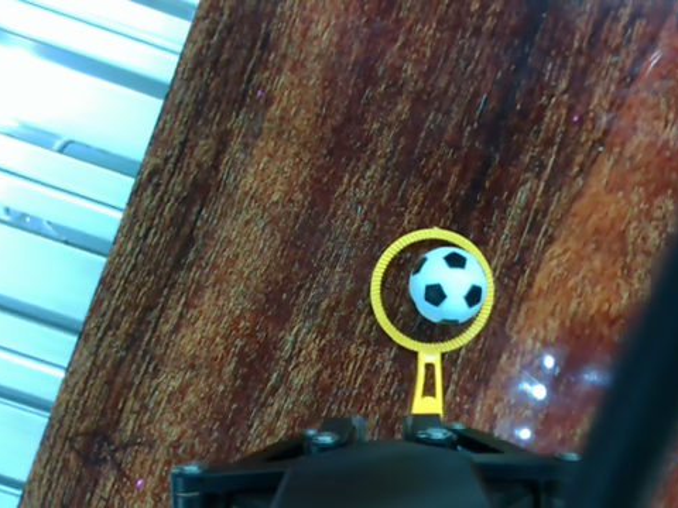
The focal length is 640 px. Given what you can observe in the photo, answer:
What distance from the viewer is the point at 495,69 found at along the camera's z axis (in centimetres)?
31.2

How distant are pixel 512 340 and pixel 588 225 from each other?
0.069 metres

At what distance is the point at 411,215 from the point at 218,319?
0.106 metres

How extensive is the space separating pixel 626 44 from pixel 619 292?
0.406ft

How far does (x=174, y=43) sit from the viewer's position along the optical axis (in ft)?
1.037

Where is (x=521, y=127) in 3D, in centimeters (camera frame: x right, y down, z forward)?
(9.0, -6.3, 31.1)

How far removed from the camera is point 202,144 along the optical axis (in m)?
0.313

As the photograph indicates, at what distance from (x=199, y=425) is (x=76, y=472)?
0.061 meters

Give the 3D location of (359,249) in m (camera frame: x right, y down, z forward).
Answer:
(0.010, -0.002, 0.311)

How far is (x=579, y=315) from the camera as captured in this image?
30.8 cm

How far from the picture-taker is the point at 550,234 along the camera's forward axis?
0.310m

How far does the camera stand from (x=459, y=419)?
0.308 metres

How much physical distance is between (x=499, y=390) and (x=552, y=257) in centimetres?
7.1

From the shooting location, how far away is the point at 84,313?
0.314 metres

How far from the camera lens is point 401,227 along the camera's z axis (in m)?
0.311

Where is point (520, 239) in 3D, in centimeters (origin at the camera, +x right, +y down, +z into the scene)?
(9.0, -0.7, 31.0)

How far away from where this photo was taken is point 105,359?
0.312m

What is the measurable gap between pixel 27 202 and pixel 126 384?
0.322ft
